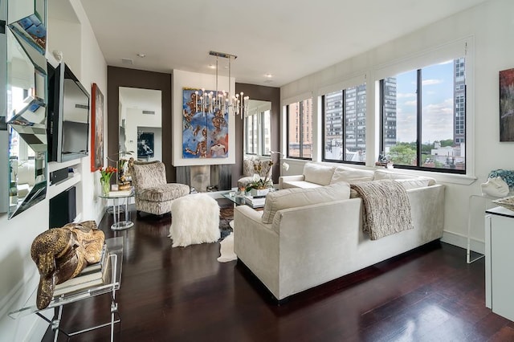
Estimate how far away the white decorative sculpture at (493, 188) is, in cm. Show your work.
Edge pixels: (481, 187), (509, 187)
True size ≈ 28.2 cm
Size in the image = 509 - 481 = 28 px
Focal length ≈ 250 px
Depth = focal length × true size / size in the image = 250 × 28.2 / 28 = 251.8 cm
